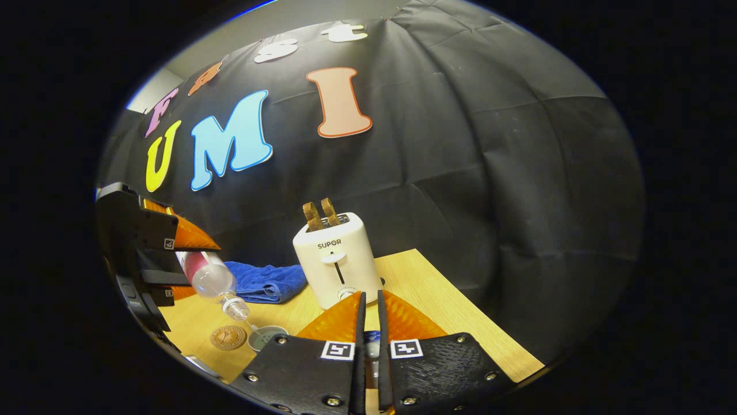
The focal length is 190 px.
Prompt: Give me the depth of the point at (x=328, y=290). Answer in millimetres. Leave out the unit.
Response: 264

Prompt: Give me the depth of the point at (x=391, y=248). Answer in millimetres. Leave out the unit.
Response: 512

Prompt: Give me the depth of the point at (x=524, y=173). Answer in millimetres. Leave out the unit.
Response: 263

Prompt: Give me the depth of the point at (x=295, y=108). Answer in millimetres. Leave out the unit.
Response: 430

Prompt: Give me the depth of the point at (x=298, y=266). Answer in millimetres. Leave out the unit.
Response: 440

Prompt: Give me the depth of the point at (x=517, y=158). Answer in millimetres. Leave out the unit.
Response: 270

